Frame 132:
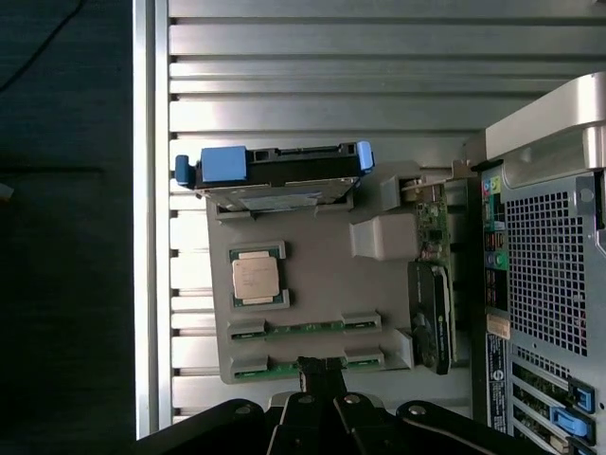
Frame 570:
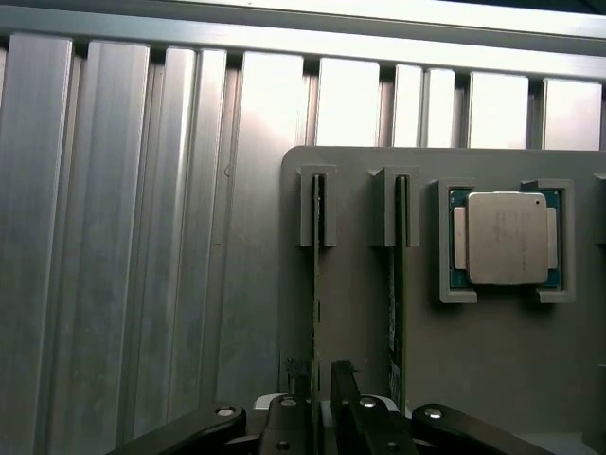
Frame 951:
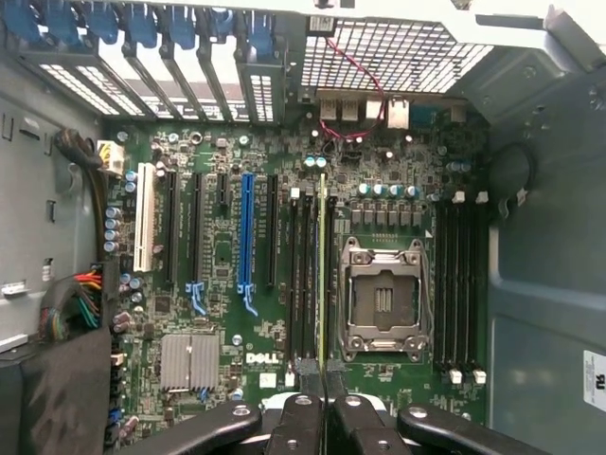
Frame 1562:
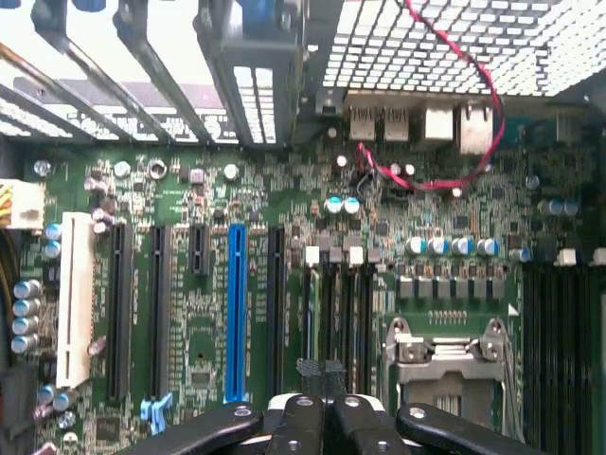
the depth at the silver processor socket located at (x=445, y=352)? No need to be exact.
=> 202 mm
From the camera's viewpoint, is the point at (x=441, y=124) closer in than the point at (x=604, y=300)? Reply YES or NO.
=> YES
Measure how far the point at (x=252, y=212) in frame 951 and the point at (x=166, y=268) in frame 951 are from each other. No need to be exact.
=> 82 mm
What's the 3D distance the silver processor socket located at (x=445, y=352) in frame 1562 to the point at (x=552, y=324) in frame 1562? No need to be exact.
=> 66 mm
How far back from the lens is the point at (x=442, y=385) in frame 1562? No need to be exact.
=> 204 mm
